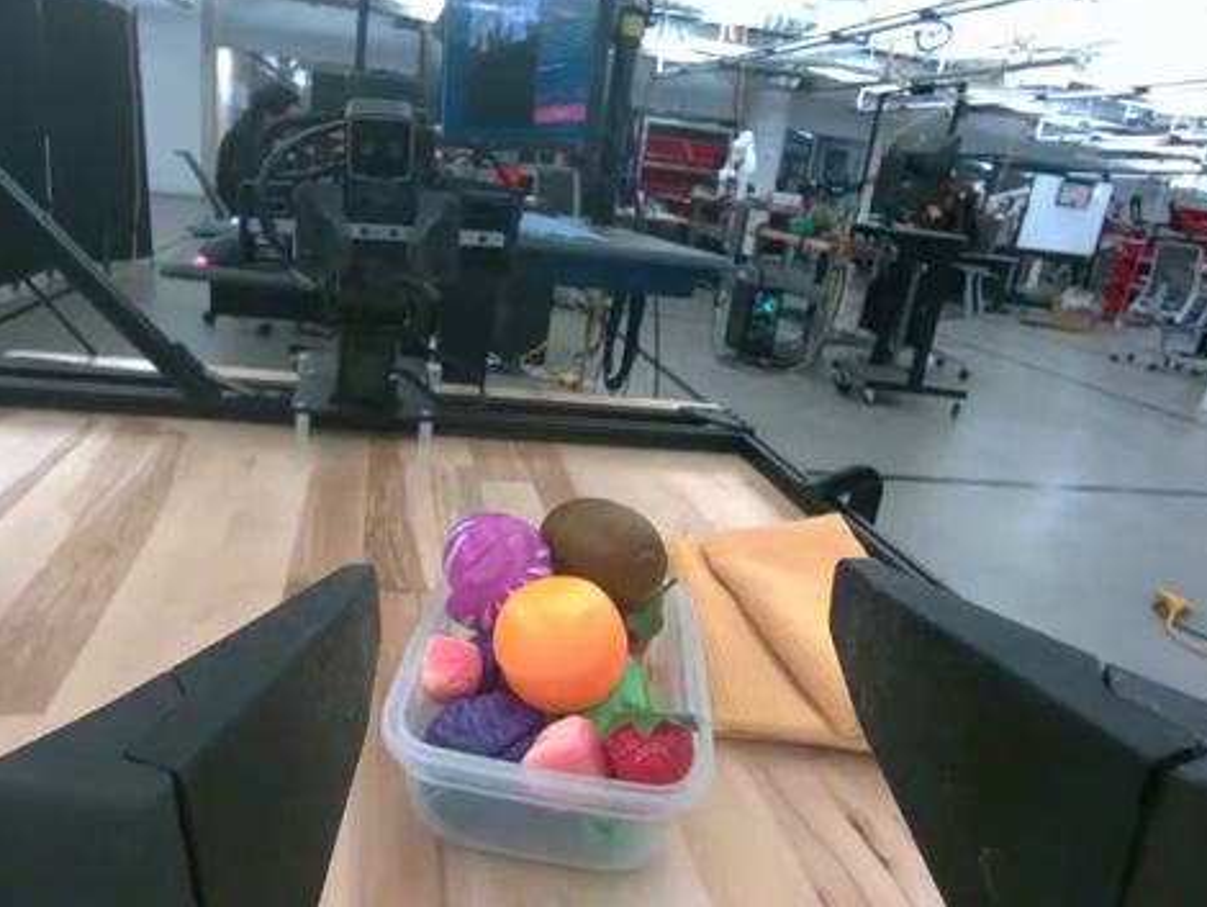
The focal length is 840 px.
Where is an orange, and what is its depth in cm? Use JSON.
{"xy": [558, 635], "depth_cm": 32.0}
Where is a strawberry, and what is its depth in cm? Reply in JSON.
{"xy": [648, 754], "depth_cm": 28.4}
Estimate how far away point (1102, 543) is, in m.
3.121
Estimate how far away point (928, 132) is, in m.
4.749
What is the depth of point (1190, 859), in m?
0.055
